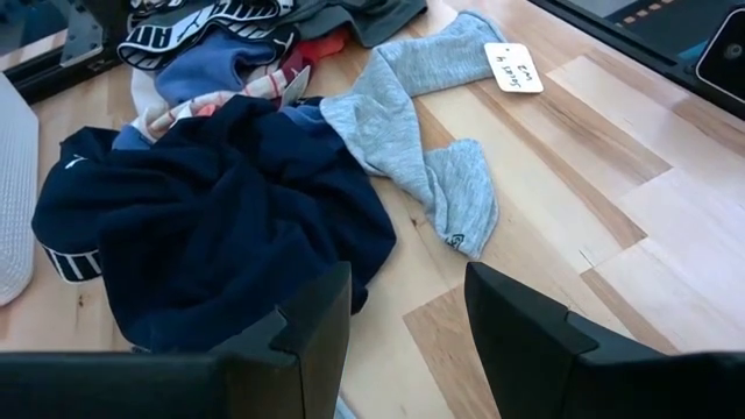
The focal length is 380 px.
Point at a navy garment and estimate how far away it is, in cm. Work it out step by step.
Location: (210, 221)
Edge pixels: (99, 259), (370, 183)
Apparent size = sqrt((370 - 99)^2 + (259 - 183)^2) = 281 px
Actual size: about 14.8 cm
Depth = focal length * actual size / apparent size = 380 * 14.8 / 281 = 20.0 cm
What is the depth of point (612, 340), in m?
0.062
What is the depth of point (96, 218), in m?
0.196
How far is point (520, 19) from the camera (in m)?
0.322
